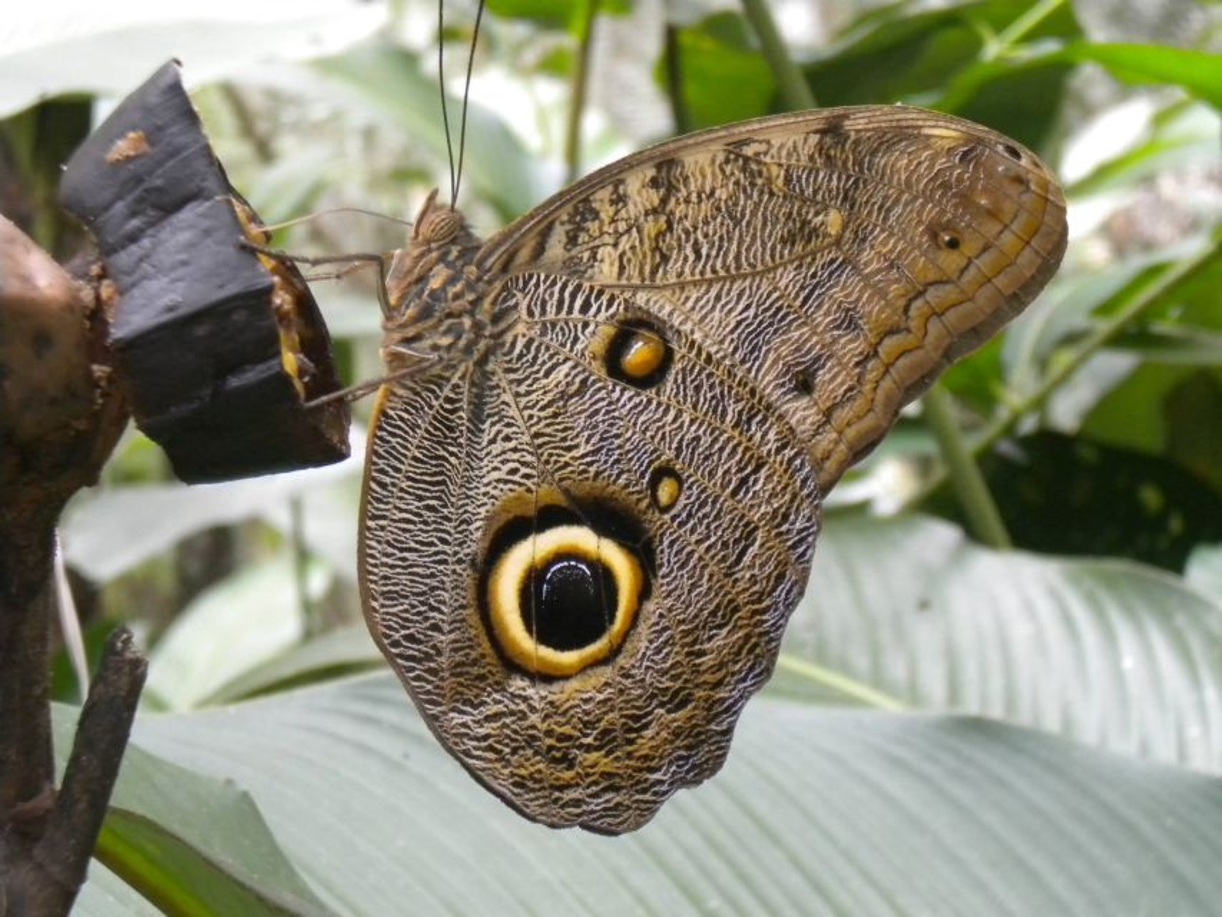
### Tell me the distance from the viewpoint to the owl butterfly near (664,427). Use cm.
23.3 centimetres

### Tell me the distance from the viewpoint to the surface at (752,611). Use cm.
22.8 centimetres

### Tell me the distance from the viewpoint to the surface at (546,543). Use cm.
23.0 centimetres

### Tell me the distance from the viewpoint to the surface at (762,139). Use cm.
23.1 centimetres

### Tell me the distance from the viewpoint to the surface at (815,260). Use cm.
23.3 centimetres

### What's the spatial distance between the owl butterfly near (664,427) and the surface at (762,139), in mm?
36 millimetres

